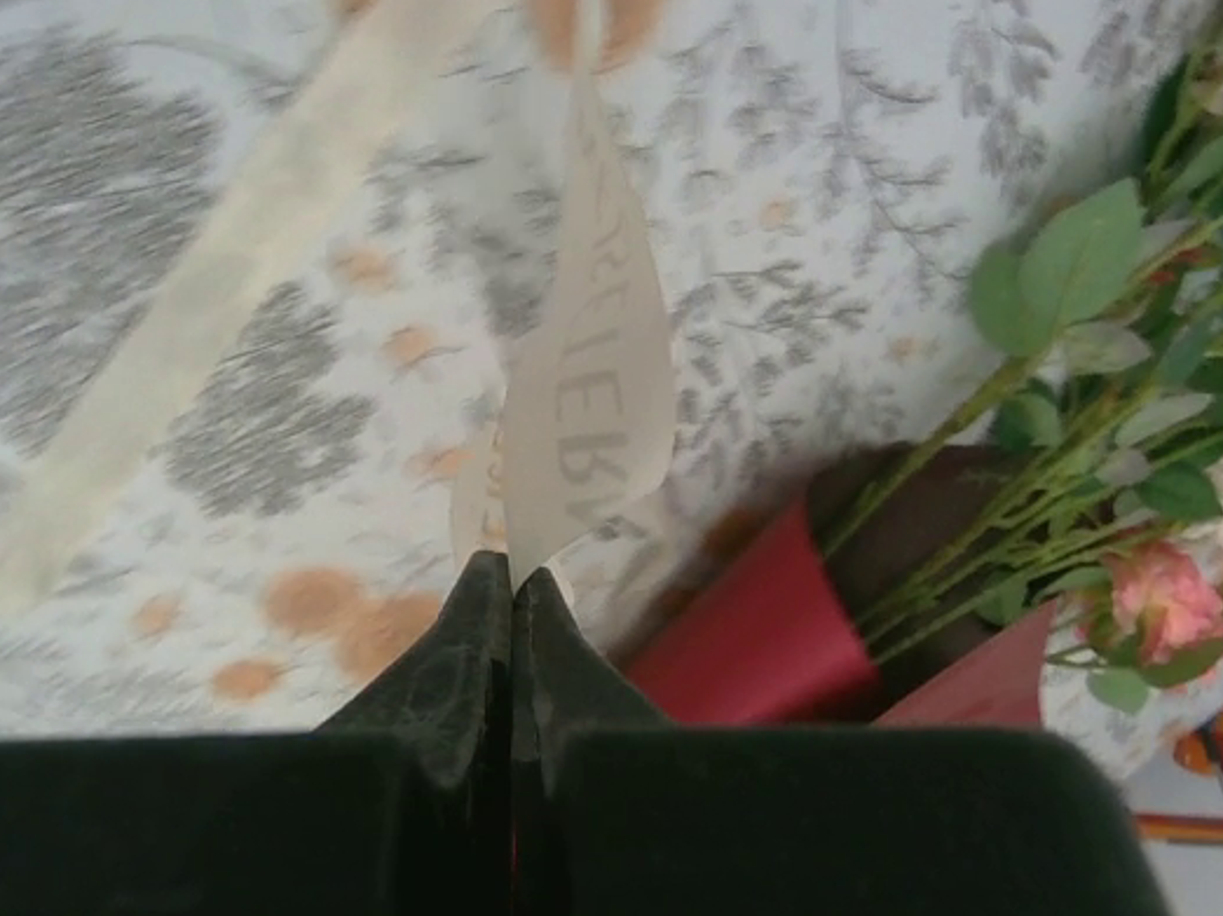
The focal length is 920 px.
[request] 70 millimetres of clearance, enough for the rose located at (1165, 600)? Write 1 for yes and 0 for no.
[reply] 1
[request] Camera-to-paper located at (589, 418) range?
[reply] Approximately 127 millimetres
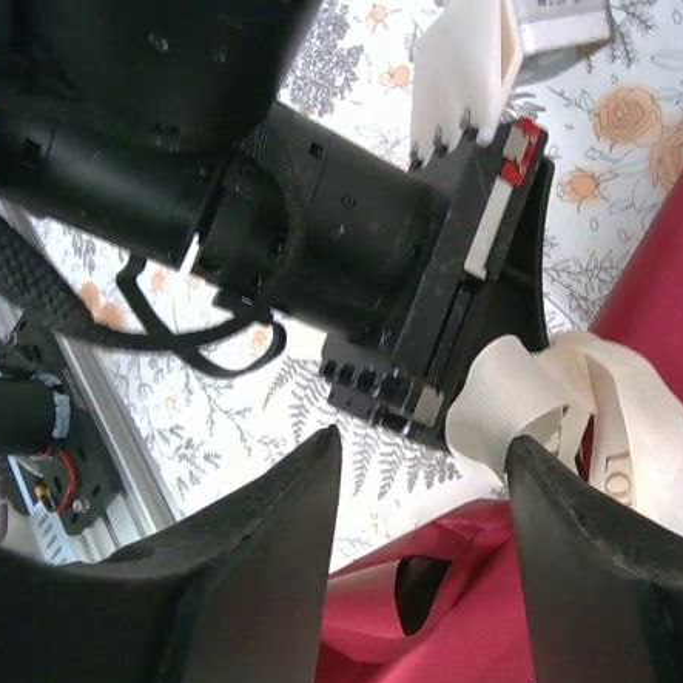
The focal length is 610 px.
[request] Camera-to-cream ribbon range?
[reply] Approximately 173 millimetres
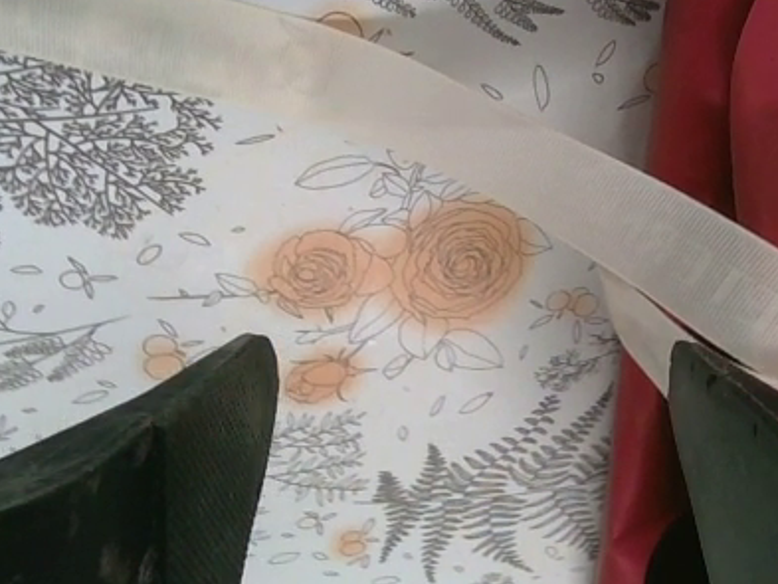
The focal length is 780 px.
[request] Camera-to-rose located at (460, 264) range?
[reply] Approximately 231 millimetres
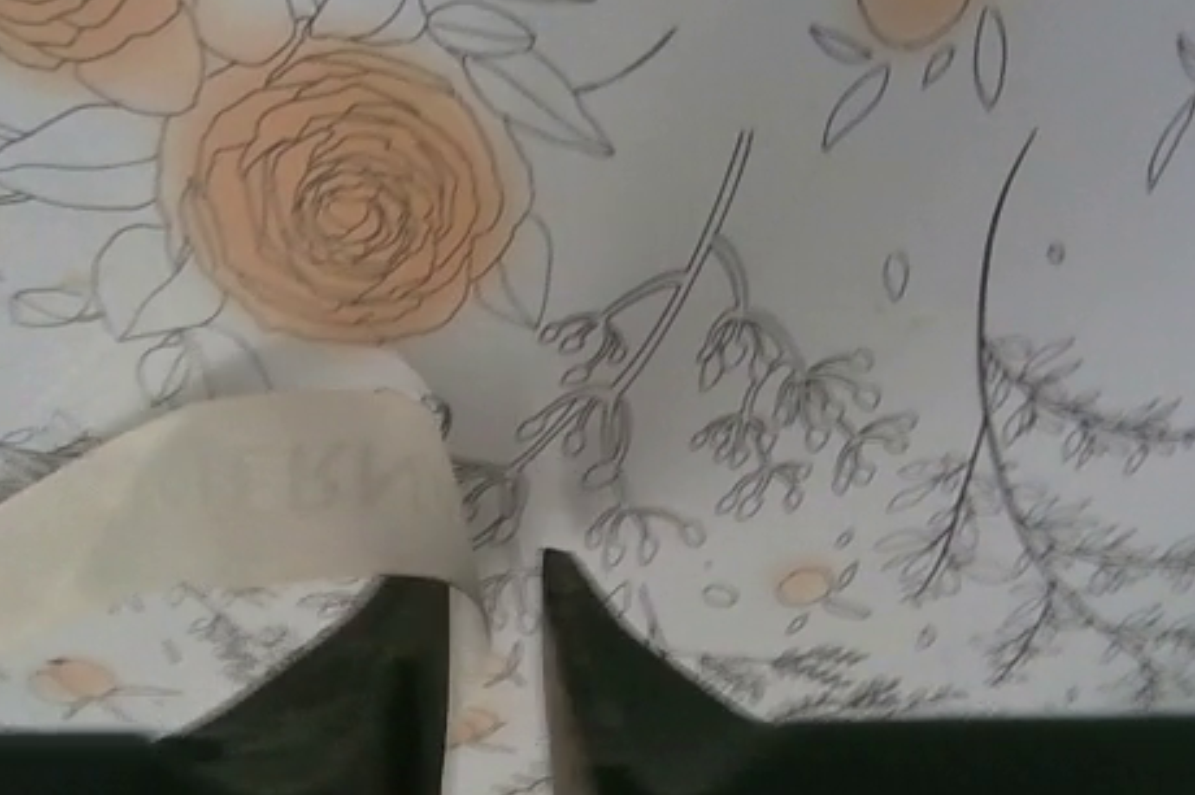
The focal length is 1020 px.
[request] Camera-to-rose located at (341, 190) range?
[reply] Approximately 118 millimetres
